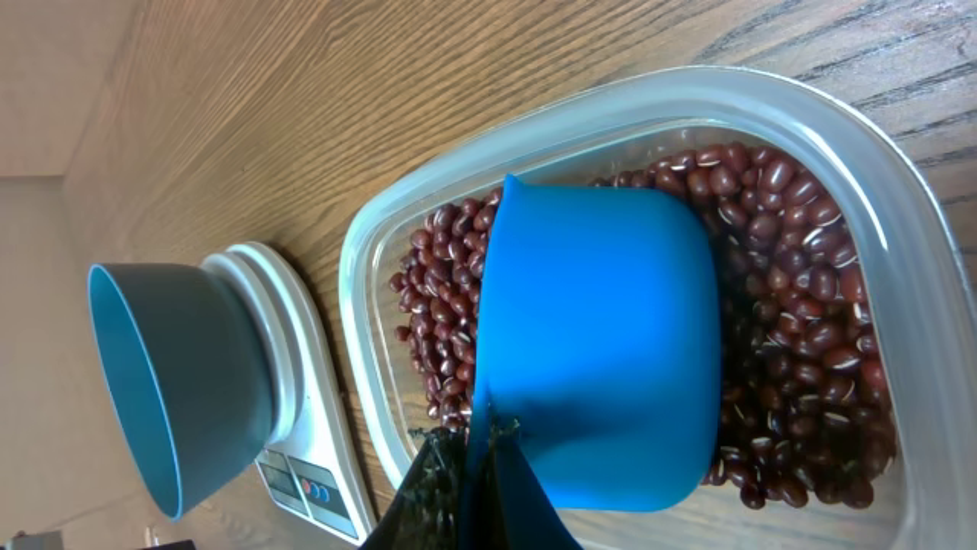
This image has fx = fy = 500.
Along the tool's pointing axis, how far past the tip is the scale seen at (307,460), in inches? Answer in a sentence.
Projected onto the approach axis, the distance from the fingertips to the scale seen at (307,460) comes to 7 inches.
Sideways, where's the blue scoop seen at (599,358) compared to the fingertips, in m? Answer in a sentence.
Laterally, the blue scoop seen at (599,358) lies away from the gripper tips by 0.02 metres right.
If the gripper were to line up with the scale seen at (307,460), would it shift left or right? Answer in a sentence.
Measured against the claw, the scale seen at (307,460) lies left.
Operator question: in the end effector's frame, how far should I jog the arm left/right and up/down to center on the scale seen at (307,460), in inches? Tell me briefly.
It's 5 inches left and 8 inches down.
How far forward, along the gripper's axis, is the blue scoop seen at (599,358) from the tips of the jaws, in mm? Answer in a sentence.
The blue scoop seen at (599,358) lies ahead of the gripper tips, along the gripper axis, by 12 millimetres.
